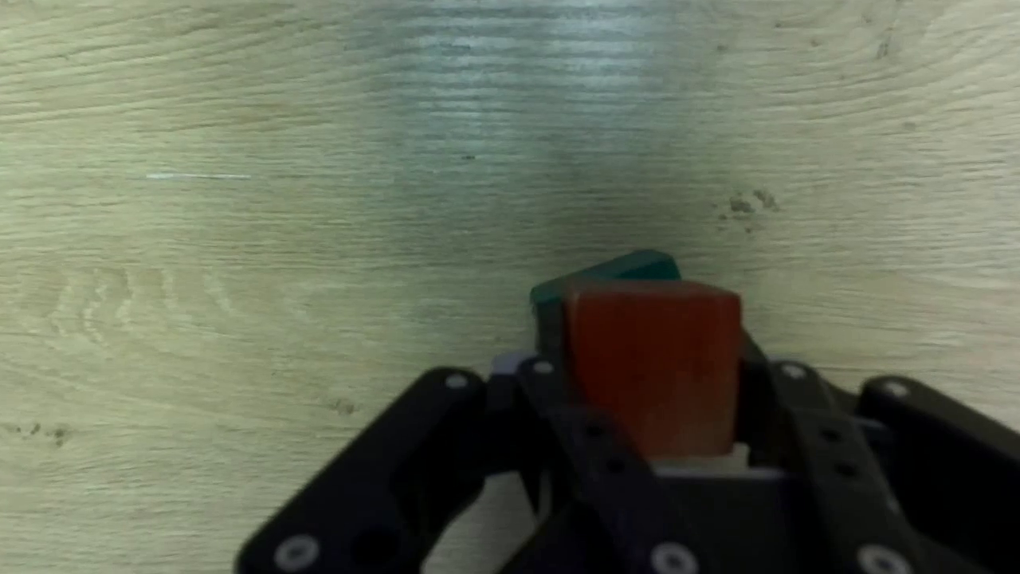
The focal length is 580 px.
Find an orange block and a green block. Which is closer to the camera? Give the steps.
Orange block: pixel (653, 329), depth ≈ 14.3 cm
Green block: pixel (646, 264), depth ≈ 20.3 cm
Depths: 14.3 < 20.3
Answer: orange block
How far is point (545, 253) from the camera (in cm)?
23.6
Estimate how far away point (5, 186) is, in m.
0.24
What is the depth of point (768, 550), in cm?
8.2
